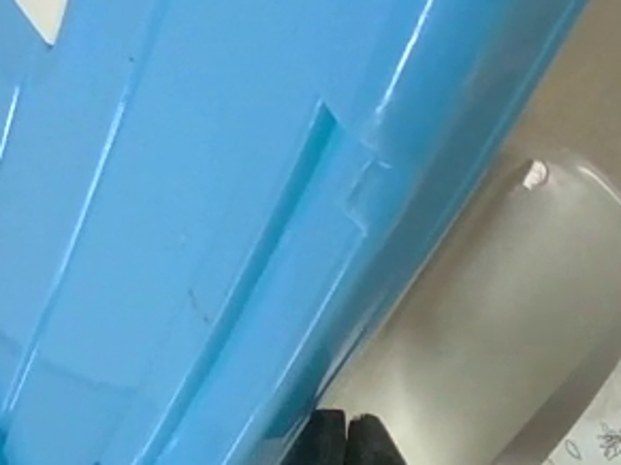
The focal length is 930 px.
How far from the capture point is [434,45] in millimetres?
110

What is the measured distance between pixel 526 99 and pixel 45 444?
0.440ft

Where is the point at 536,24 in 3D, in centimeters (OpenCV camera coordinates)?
(2.7, -2.4, 11.0)

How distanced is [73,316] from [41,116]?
0.148 feet

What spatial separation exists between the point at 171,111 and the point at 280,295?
4.4 centimetres

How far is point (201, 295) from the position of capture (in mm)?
148

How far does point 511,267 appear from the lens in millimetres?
154

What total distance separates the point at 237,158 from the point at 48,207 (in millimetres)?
75

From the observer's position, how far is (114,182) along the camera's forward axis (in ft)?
0.576

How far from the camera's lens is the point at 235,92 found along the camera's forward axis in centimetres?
14.3

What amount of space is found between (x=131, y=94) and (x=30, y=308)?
63 millimetres

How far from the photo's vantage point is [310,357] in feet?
0.425

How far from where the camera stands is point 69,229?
0.631 ft

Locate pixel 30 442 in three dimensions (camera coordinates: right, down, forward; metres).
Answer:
(-0.063, 0.047, 0.206)

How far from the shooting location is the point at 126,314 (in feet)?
0.558

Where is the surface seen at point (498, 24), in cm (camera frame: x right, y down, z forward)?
(2.2, -2.4, 10.8)

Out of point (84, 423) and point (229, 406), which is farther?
point (84, 423)

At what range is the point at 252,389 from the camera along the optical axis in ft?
0.448
